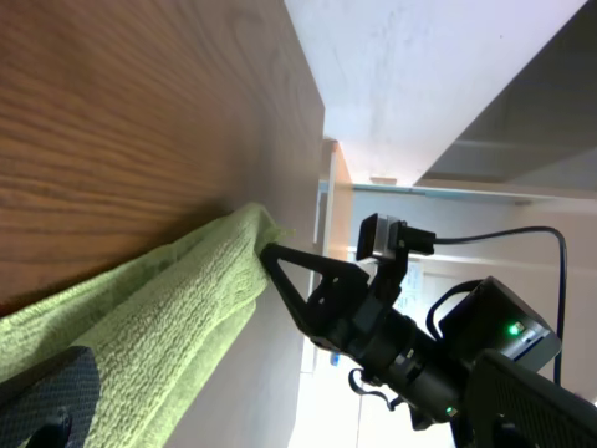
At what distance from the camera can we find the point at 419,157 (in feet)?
5.093

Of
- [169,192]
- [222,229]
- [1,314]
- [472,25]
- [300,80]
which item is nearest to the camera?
[1,314]

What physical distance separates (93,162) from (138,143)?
3.9 cm

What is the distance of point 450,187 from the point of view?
8.854ft

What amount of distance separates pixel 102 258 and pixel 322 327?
0.173 m

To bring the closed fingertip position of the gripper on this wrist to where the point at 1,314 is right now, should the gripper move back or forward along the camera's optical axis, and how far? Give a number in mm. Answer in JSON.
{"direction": "forward", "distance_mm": 43}

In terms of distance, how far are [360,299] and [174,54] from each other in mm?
214

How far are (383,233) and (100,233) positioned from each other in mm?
235

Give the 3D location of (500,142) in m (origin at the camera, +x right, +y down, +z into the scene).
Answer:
(1.529, -0.619, 3.126)

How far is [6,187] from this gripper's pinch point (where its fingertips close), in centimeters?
11.5

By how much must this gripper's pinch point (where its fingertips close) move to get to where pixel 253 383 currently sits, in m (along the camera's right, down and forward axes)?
(-0.056, 0.180, 0.441)

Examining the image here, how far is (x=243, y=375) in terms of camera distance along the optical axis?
0.481 meters

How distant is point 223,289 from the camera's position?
26.9 cm

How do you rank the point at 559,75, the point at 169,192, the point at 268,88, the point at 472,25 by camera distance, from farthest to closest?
the point at 559,75, the point at 472,25, the point at 268,88, the point at 169,192

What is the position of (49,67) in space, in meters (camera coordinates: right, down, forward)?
(-0.096, -0.060, 0.149)

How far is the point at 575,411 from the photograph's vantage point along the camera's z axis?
0.066 metres

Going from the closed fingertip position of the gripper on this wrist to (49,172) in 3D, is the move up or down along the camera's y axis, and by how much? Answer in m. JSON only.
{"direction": "up", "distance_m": 0.054}

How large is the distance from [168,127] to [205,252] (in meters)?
0.083

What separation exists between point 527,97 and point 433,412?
343.6 cm

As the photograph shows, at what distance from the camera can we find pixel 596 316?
294.3cm

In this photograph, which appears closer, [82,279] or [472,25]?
[82,279]

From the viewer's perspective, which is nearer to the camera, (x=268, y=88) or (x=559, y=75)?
(x=268, y=88)

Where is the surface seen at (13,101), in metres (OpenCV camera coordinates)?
(-0.100, -0.043, 0.135)

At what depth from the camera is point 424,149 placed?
1396mm

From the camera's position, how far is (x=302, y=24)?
61.1 centimetres

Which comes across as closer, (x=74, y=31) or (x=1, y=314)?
(x=1, y=314)

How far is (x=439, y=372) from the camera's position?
32.2cm
